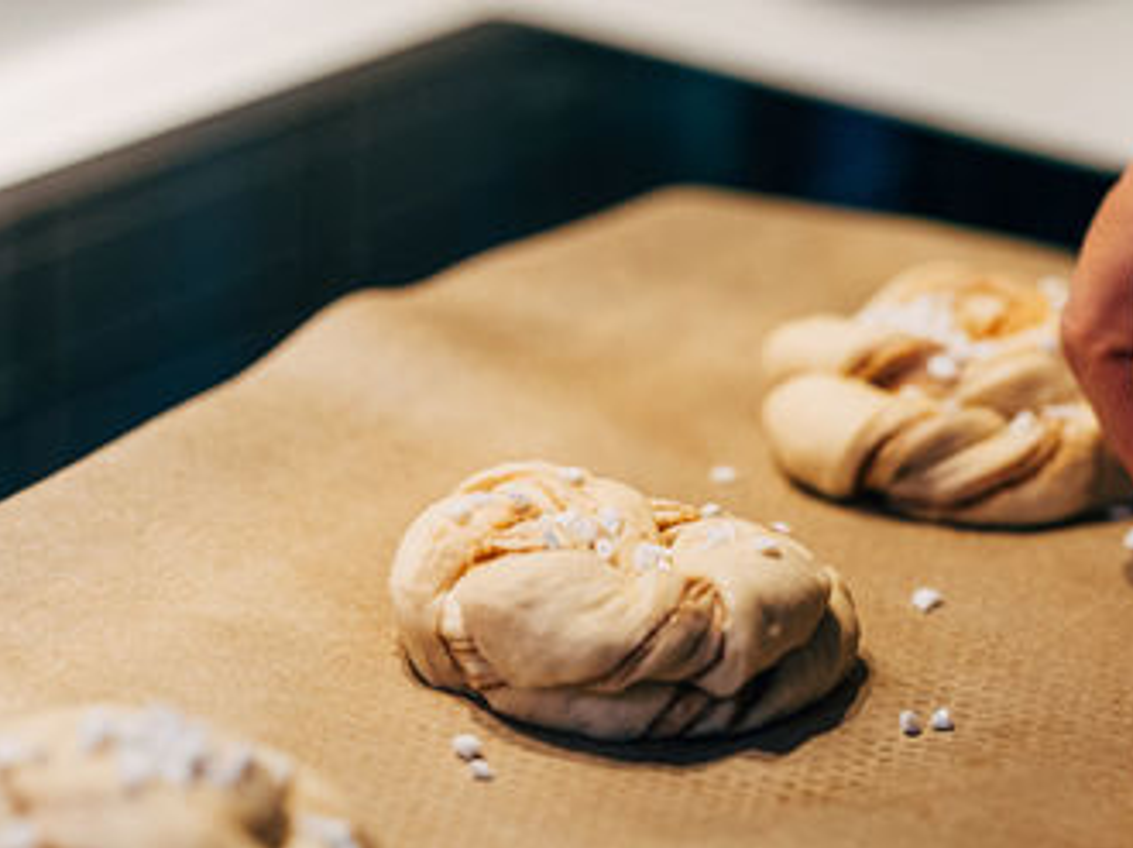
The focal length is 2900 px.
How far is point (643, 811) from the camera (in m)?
0.497
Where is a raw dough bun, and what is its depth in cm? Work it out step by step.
Pixel: (616, 609)
Endpoints: (393, 571), (856, 650)
Apparent size = sqrt((856 - 393)**2 + (650 - 571)**2) = 470 px
True size ~ 8.3 cm
Depth = focal length * true size / apparent size = 2900 * 8.3 / 470 = 51.2 cm
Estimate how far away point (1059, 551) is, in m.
0.585
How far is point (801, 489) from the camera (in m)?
0.603
